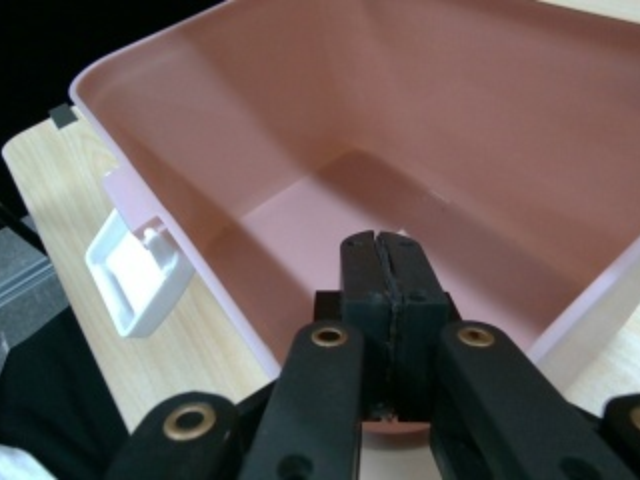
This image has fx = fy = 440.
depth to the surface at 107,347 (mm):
255
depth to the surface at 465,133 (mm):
232
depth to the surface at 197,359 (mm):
238
